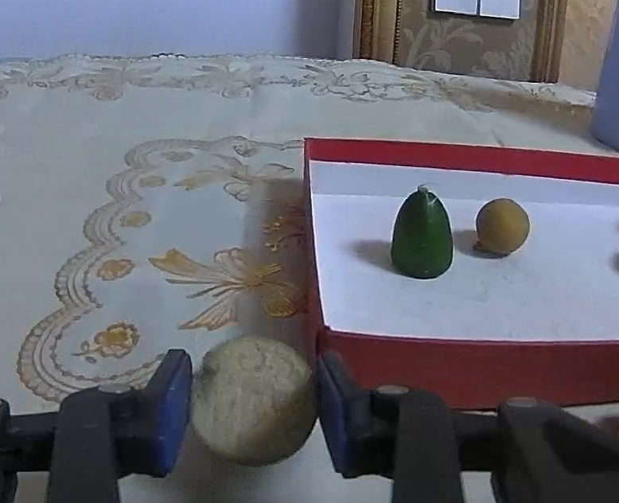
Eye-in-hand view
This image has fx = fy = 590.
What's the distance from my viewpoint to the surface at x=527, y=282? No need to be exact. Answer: Somewhere near 28 centimeters.
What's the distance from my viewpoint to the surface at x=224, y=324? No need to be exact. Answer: Somewhere near 24 centimeters.
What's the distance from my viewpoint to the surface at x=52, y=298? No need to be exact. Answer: Somewhere near 25 centimeters.
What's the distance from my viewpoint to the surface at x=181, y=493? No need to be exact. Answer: Somewhere near 16 centimeters.
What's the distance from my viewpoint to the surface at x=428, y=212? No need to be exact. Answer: Somewhere near 27 centimeters.
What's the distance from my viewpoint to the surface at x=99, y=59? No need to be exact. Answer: Somewhere near 66 centimeters.
